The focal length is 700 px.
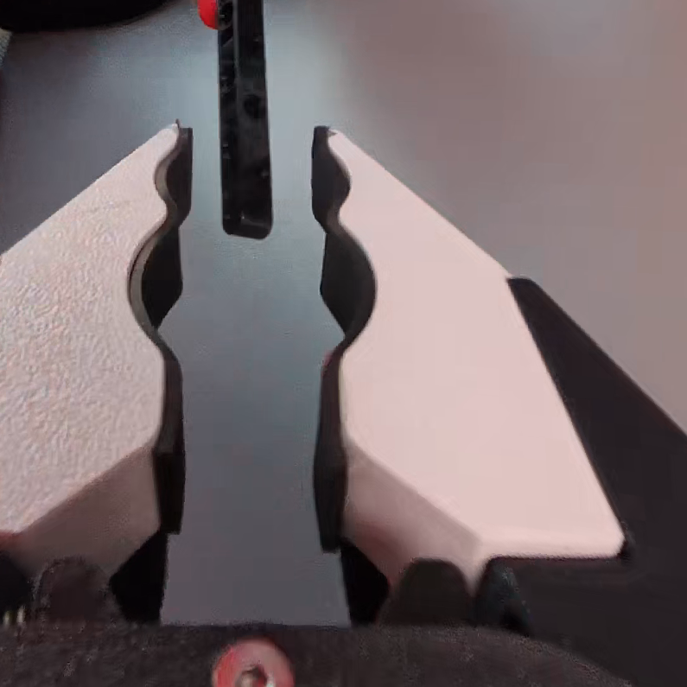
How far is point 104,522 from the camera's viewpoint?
0.071 metres

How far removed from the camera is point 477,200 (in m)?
0.187

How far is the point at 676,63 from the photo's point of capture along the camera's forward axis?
0.173 meters

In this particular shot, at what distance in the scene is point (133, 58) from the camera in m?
0.289

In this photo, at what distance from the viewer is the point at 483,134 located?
19.2cm

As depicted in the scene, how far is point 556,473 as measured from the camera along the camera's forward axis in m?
0.076

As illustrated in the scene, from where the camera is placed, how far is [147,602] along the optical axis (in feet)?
0.629

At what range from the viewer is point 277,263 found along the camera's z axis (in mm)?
210

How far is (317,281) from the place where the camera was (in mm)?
202
